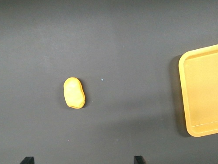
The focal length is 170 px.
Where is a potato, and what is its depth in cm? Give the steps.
Location: (74, 92)
Endpoints: (69, 77), (78, 108)
Span in the image = √((78 - 69)² + (108 - 77)²) = 32 px
True span ≈ 9.3 cm
Distance = focal length × true span / span in the image = 170 × 9.3 / 32 = 49.4 cm
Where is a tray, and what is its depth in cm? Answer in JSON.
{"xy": [210, 90], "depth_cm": 51.9}
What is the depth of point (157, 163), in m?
0.572
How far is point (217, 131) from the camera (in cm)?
52.5
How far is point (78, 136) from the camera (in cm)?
55.5
